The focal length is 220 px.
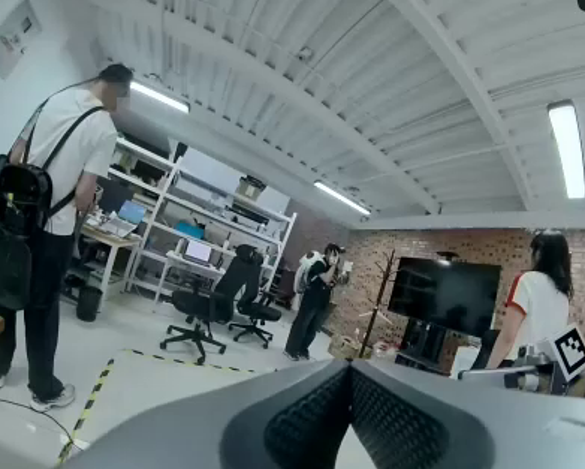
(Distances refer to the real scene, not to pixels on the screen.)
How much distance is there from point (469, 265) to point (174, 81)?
14.575 ft

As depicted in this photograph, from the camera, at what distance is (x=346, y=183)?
13.313 feet

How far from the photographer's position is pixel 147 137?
13.303ft

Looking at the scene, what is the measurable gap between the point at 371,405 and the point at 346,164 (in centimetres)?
362.3

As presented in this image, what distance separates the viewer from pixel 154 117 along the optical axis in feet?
11.00

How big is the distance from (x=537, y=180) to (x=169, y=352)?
13.932 feet

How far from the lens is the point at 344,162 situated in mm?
3368

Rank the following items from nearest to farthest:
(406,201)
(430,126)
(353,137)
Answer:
(430,126) → (353,137) → (406,201)

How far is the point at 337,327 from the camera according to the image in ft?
14.24

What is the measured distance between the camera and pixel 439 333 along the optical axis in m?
2.14

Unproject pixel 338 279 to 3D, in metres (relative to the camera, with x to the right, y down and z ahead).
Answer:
(0.595, 0.592, 2.869)

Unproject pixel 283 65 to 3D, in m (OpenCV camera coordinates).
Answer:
(-0.162, -1.720, 2.053)

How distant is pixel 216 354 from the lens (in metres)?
2.16

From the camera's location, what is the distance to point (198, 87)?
2.89 m

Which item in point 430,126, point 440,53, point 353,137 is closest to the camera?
point 440,53

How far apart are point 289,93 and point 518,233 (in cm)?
321.4

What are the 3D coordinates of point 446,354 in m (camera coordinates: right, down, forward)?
(1.848, 1.510, 2.143)

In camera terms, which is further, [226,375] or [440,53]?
[226,375]

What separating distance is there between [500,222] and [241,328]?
12.674 feet

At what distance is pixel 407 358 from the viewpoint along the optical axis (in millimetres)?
2160

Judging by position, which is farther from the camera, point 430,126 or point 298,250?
point 298,250

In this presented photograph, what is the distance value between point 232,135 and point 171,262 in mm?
2134

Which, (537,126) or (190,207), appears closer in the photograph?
(537,126)
